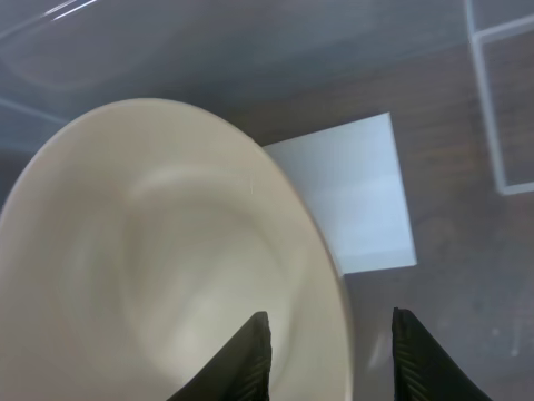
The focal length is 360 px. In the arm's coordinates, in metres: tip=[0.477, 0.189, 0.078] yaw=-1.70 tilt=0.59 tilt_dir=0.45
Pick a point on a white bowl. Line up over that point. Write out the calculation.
White bowl: at (158, 241)
Going straight down, the gripper lands at: (381, 281)
Offset right in the picture ≈ -0.125 m
Offset up in the picture ≈ 0.017 m
Picture right, in the arm's axes = (cos(yaw), sin(yaw)) = (cos(-1.70), sin(-1.70)) = (-0.129, -0.992)
Picture up, in the arm's axes = (-sin(yaw), cos(yaw)) = (0.992, -0.129)
Move = offset right × picture right + offset up × picture up = -0.125 × (-0.129, -0.992) + 0.017 × (0.992, -0.129) = (0.033, 0.122) m
Target = tip + move = (0.477, 0.189) + (0.033, 0.122) = (0.510, 0.311) m
Distance to move = √(0.033² + 0.122²) = 0.126 m
Lined up already (within 0.02 m)? 0.126 ≥ 0.02, so no
